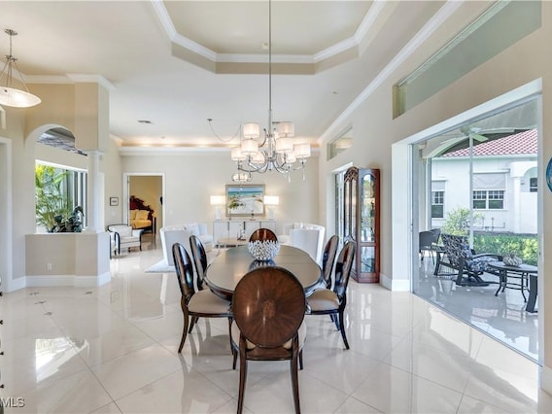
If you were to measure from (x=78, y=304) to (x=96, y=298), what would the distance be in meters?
0.25

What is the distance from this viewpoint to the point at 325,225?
8164 millimetres

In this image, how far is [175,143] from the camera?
8.56 m

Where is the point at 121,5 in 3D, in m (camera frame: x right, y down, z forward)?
(-1.54, -2.02, 2.69)

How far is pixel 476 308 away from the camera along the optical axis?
354 centimetres

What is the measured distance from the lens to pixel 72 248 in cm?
434

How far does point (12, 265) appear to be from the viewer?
408cm

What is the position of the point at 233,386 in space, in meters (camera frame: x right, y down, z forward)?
(-0.31, 1.32, 2.01)

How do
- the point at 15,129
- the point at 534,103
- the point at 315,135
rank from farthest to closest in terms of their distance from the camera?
the point at 315,135
the point at 15,129
the point at 534,103

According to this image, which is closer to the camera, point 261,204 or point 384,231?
point 384,231

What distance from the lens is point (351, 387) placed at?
202cm

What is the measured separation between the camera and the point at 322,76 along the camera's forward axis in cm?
419

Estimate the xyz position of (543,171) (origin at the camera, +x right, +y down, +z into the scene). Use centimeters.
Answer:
(194, -26, 204)

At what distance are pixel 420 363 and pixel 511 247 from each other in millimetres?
1997

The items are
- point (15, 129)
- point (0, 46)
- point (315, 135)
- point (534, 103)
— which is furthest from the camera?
point (315, 135)

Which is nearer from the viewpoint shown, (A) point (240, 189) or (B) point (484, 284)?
(B) point (484, 284)

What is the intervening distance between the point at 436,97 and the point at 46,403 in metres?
4.38

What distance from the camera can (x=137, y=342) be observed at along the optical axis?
2.63m

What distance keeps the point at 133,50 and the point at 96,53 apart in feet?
1.75

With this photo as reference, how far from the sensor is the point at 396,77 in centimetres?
392

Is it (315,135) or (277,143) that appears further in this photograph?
(315,135)

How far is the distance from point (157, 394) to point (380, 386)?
1.61m

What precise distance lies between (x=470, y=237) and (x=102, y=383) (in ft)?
14.8
